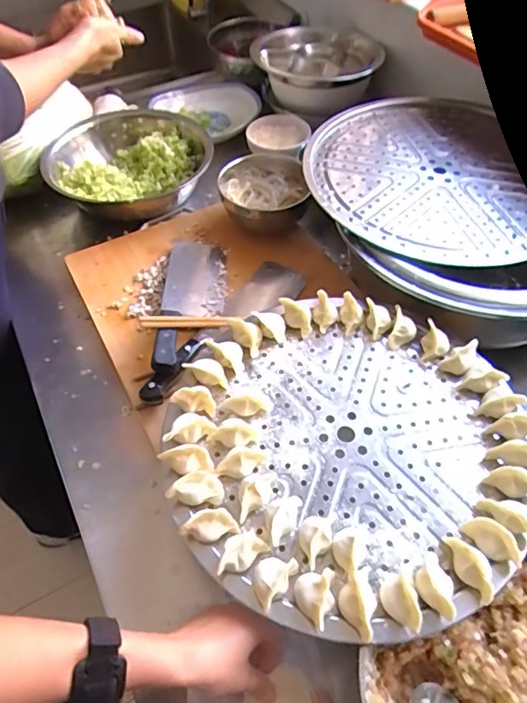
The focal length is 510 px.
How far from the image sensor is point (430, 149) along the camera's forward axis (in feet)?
2.548

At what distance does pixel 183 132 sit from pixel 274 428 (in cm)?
69.9

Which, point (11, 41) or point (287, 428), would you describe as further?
point (11, 41)

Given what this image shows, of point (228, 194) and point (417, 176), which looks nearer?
point (417, 176)

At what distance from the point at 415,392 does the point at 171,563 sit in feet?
1.040

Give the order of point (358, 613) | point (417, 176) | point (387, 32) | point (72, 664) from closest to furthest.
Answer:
1. point (72, 664)
2. point (358, 613)
3. point (417, 176)
4. point (387, 32)

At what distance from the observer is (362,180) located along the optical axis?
2.360 feet

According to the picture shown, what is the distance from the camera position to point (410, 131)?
2.671 ft

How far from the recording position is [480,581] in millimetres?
419

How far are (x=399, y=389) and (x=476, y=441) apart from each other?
0.093m

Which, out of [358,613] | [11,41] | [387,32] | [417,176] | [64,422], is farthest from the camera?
[387,32]

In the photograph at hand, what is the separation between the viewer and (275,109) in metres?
1.086

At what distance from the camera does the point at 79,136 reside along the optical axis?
0.937m

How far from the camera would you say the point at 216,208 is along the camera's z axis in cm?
89.1

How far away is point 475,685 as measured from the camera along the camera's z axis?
1.394ft

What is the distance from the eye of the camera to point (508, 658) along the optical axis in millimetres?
432

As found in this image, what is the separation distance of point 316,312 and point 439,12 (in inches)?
23.21

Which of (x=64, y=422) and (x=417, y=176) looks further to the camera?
(x=417, y=176)

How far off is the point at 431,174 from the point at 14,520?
1.359 metres

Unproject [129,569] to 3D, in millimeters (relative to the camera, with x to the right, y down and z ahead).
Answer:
(-143, 232, 545)

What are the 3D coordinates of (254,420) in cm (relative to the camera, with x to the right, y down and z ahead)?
(-0.9, 7.1, 53.0)

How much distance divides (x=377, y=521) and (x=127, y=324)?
0.438m

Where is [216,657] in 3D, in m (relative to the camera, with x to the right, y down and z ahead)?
(-0.037, 0.239, 0.399)
